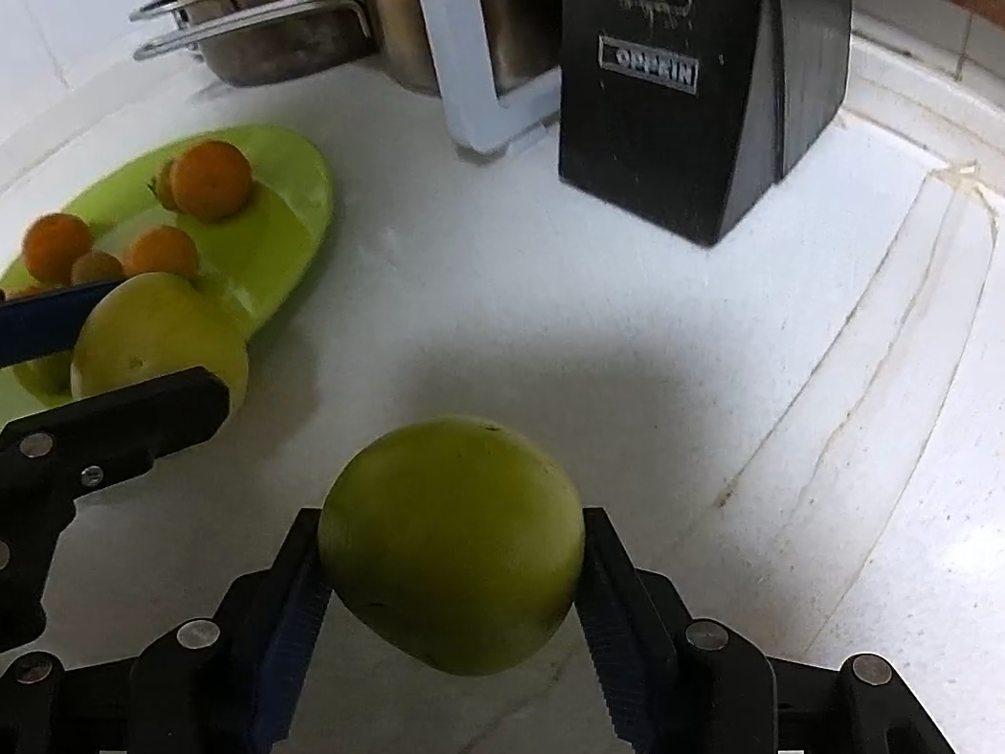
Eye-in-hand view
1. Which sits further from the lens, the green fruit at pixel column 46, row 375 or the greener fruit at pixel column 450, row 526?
The green fruit.
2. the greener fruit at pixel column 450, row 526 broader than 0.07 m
No.
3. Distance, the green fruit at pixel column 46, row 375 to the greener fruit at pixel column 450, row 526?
0.216 m.
